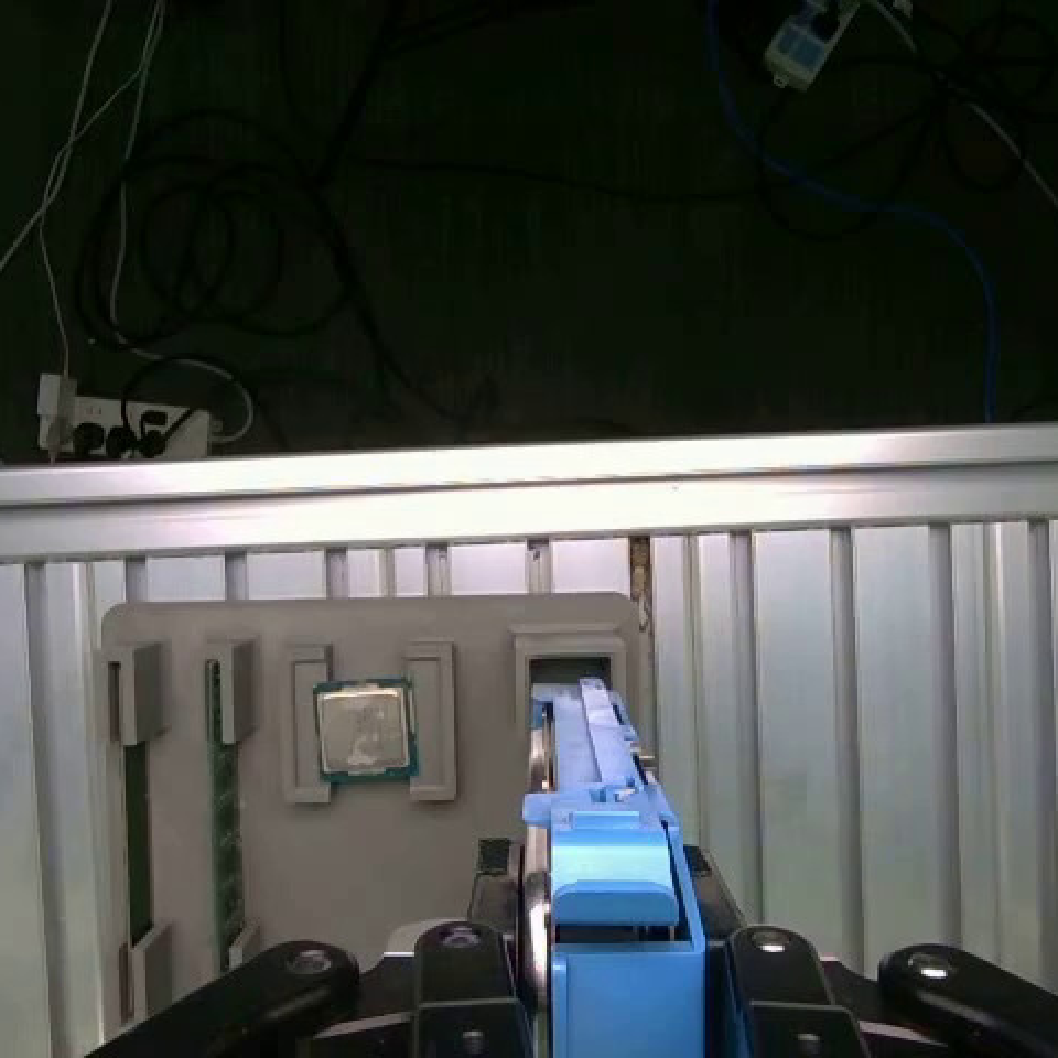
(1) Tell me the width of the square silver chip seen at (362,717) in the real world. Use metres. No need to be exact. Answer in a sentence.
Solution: The real-world width of the square silver chip seen at (362,717) is close to 0.03 metres.
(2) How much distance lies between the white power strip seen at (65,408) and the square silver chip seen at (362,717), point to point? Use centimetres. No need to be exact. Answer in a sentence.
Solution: The distance of the white power strip seen at (65,408) from the square silver chip seen at (362,717) is about 103 centimetres.
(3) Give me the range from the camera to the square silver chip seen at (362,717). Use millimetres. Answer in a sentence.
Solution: From the viewpoint of this photo, the square silver chip seen at (362,717) is 324 millimetres away.
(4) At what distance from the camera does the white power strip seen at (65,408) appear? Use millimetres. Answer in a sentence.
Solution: The distance between the lens and the white power strip seen at (65,408) is 1148 millimetres.
